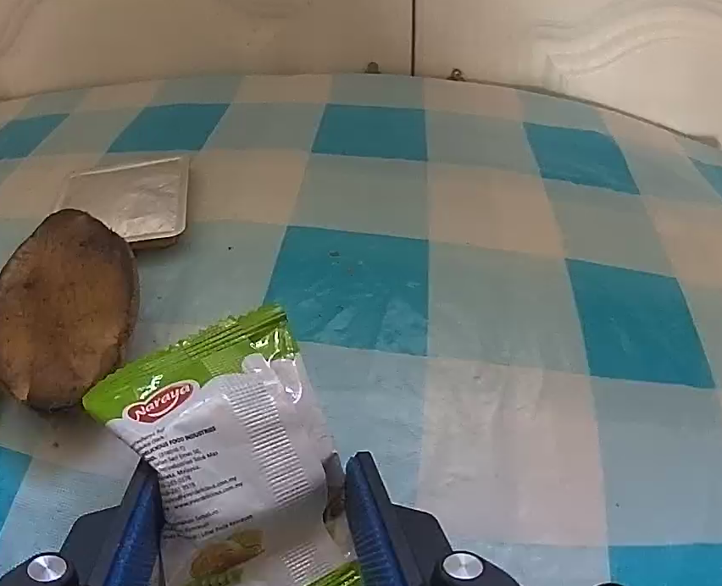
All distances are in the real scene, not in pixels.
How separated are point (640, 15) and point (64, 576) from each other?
0.36 metres

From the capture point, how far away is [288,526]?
0.11 m

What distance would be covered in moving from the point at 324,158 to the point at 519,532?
0.18m

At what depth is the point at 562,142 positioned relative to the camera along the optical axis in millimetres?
261

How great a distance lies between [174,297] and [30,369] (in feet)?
0.19

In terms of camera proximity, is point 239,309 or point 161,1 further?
point 161,1

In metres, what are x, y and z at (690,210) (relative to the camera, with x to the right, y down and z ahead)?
(0.171, -0.045, 0.228)

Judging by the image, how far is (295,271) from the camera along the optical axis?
0.19 metres

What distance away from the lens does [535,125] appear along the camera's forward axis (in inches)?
10.72

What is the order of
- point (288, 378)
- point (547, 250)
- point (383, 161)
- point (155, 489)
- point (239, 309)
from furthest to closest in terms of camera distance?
point (383, 161), point (547, 250), point (239, 309), point (288, 378), point (155, 489)

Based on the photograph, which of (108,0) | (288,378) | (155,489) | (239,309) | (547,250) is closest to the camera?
(155,489)

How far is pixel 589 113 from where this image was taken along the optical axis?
289 millimetres

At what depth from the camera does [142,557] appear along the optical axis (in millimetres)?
81

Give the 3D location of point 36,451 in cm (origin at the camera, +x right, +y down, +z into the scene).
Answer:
(-9.5, 4.7, 12.8)

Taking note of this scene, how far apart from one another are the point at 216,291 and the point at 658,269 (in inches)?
7.04

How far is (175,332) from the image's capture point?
163 mm

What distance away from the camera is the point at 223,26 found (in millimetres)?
295

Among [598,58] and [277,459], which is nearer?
[277,459]

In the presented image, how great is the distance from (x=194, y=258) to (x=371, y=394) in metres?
0.09

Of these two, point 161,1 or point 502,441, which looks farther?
point 161,1

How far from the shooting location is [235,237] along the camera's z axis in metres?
0.20

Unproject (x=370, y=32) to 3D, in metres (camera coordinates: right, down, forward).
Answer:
(0.012, -0.159, 0.294)

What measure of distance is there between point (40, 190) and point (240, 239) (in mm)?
122
